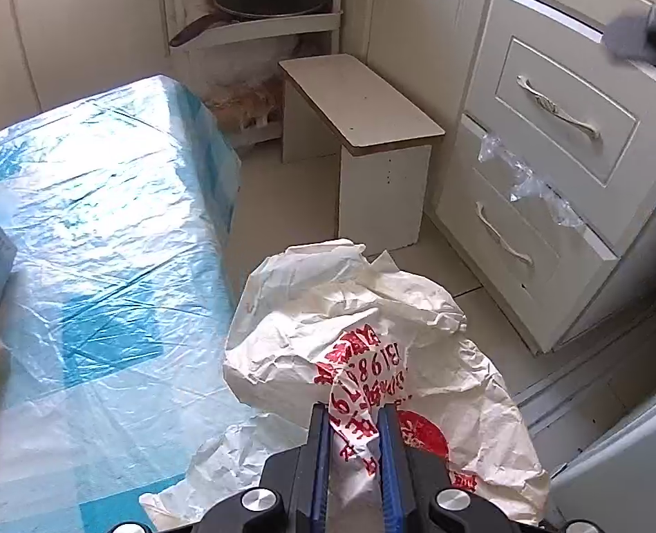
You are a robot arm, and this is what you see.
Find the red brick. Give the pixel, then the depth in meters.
not in view
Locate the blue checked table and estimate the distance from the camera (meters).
column 109, row 248, 0.23 metres
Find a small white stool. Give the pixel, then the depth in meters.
column 365, row 137, 0.62 metres
